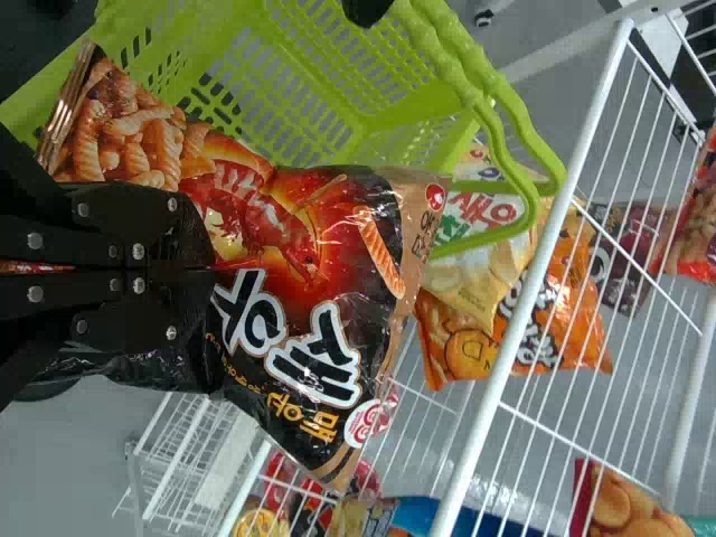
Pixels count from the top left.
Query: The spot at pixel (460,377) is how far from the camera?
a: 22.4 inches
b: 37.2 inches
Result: a
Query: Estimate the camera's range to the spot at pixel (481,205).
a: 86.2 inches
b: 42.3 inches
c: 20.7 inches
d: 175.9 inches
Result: c
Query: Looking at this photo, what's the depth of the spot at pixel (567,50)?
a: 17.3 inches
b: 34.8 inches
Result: a
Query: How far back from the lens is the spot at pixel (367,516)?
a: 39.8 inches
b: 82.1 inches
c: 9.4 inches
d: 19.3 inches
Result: d
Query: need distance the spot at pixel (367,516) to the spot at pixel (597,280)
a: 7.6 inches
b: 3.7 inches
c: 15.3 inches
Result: c
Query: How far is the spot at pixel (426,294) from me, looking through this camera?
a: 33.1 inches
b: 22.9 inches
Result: b
